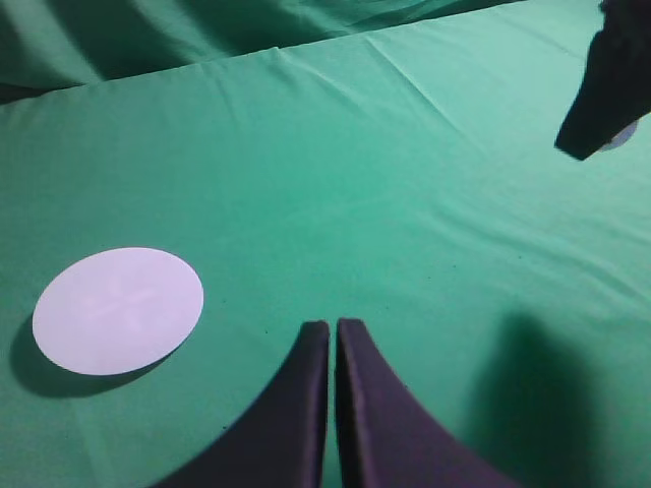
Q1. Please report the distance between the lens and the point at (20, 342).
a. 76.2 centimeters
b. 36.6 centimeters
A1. b

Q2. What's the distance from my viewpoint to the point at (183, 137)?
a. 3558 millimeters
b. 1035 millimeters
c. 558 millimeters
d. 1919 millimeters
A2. c

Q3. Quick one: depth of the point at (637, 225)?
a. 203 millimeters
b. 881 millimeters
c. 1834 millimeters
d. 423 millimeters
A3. d

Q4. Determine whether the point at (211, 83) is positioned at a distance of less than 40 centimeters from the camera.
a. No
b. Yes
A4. a

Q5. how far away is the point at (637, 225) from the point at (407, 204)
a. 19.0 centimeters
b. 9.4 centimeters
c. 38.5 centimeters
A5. a

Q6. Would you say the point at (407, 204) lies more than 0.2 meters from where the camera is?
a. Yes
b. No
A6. a

